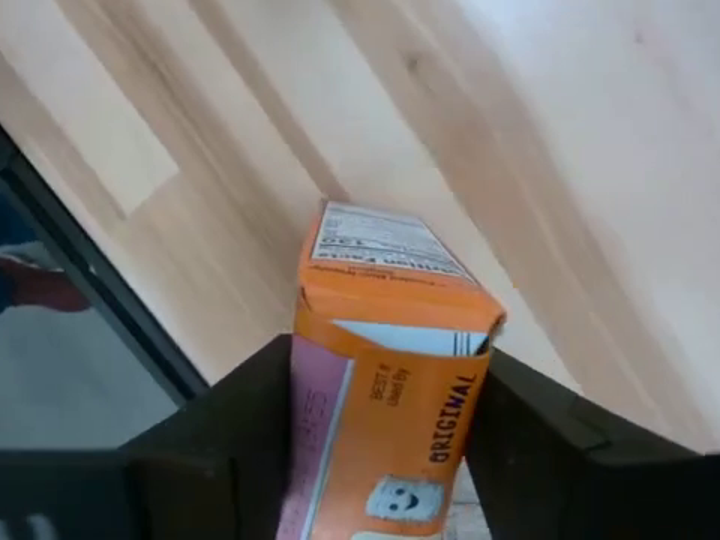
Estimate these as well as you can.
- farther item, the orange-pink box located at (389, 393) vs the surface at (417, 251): The surface at (417, 251)
